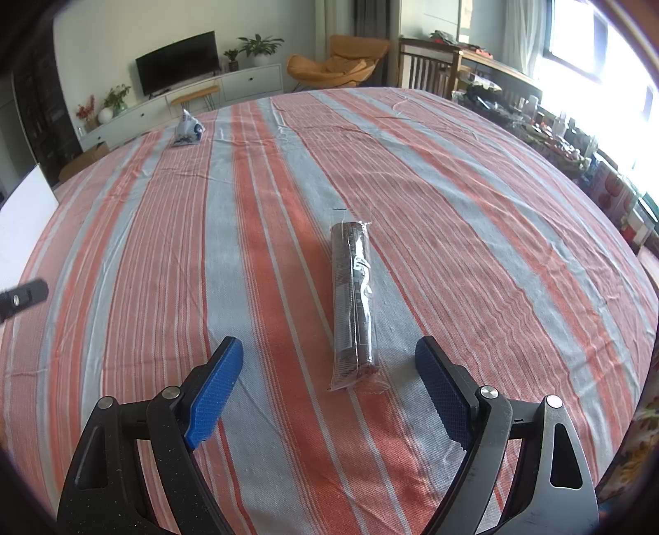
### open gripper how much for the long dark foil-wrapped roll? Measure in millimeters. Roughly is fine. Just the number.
18

